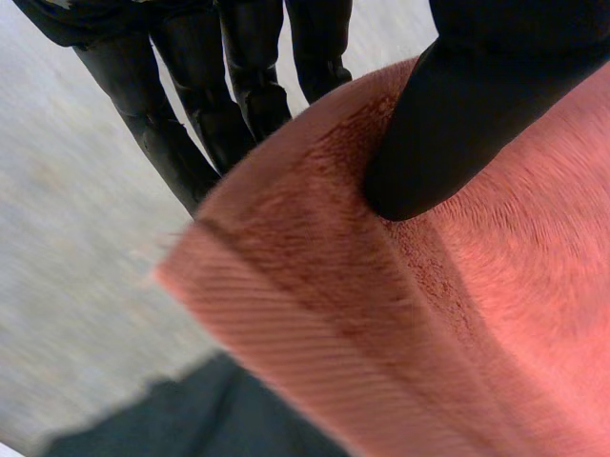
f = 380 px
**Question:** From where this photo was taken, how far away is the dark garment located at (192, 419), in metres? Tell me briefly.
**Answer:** The dark garment located at (192, 419) lies at roughly 0.329 metres from the camera.

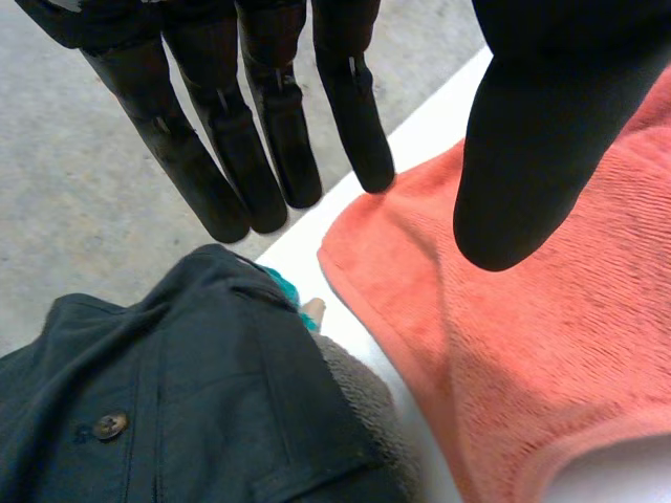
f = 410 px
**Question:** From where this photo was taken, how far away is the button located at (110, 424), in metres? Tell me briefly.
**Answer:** The button located at (110, 424) lies at roughly 0.198 metres from the camera.

